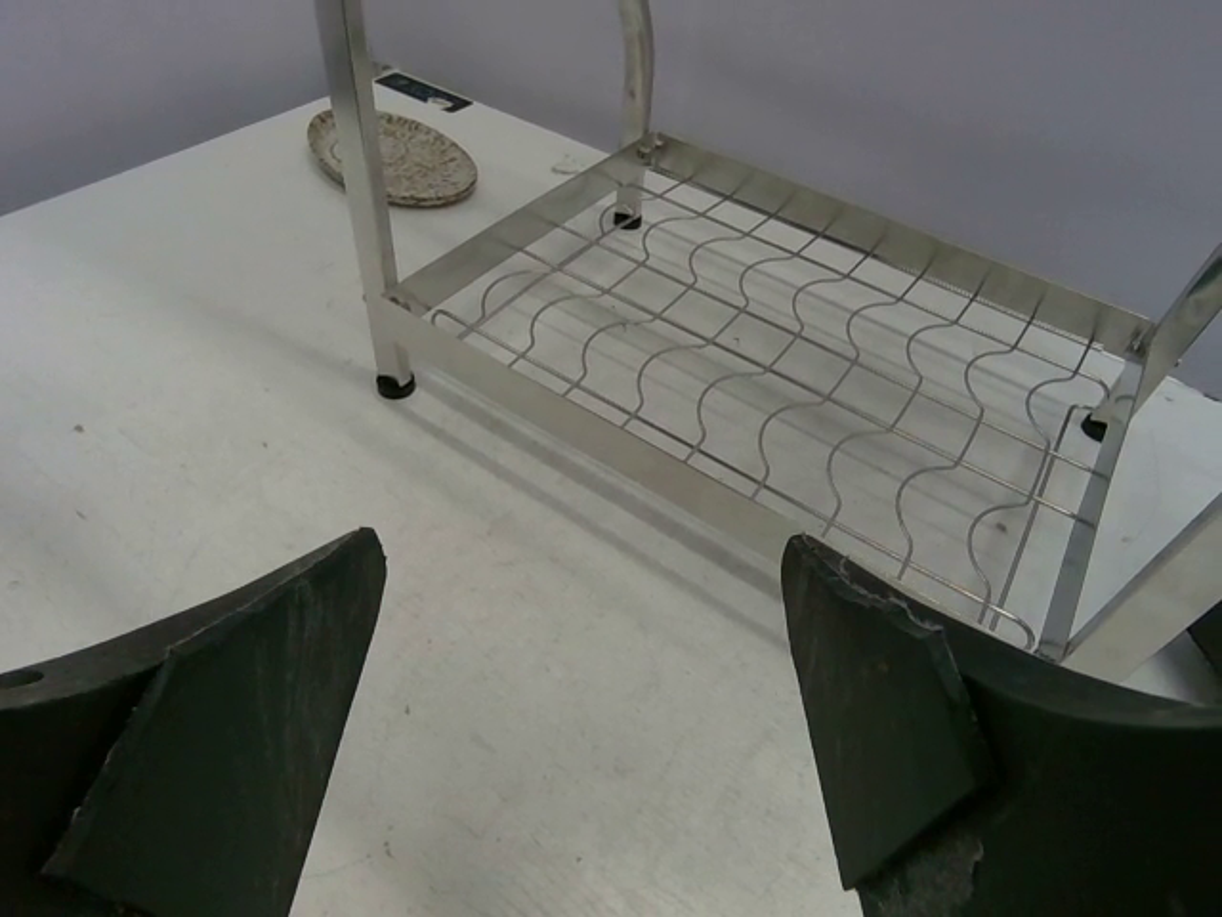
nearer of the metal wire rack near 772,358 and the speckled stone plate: the metal wire rack
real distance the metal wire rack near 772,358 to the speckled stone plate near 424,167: 35.4 cm
